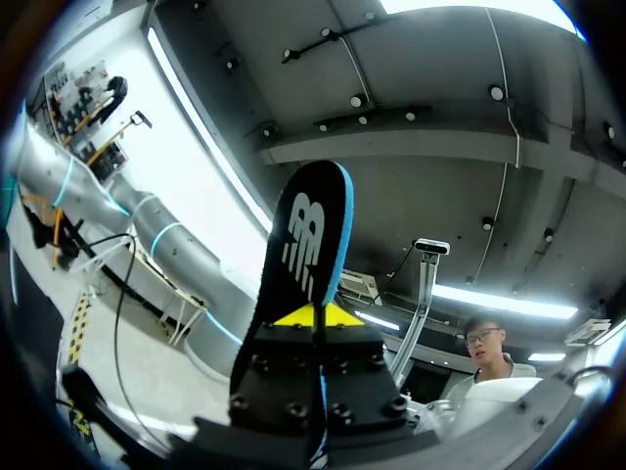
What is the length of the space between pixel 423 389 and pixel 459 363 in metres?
1.308

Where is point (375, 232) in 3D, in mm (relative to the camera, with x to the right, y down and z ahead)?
(931, 36, 3250)

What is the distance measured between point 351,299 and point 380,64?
439.0 cm

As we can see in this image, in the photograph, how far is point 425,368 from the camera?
444.6 centimetres

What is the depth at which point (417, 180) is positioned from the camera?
214.4 centimetres

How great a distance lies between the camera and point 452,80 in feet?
3.634

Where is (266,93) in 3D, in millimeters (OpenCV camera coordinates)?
(-722, -1934, 2388)

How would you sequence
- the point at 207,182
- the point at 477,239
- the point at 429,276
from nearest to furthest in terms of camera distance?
the point at 429,276 < the point at 477,239 < the point at 207,182

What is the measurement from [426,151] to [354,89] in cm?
99.4

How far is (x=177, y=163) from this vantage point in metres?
2.369

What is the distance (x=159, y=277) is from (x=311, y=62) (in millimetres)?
3112

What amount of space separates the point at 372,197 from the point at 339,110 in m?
1.266

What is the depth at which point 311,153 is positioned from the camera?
2376 mm

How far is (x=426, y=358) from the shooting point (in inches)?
172.80

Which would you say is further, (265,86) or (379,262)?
(379,262)

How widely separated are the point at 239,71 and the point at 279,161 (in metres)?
1.635

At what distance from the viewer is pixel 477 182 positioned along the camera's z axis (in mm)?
1622

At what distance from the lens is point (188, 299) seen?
2298mm

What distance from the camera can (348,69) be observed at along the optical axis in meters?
1.594

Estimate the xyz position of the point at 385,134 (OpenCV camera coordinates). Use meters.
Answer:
(0.612, -0.857, 1.636)

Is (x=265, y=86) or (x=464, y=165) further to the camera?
(x=265, y=86)

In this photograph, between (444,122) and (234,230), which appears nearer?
(444,122)

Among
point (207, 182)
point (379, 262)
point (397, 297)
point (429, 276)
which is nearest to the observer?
point (429, 276)
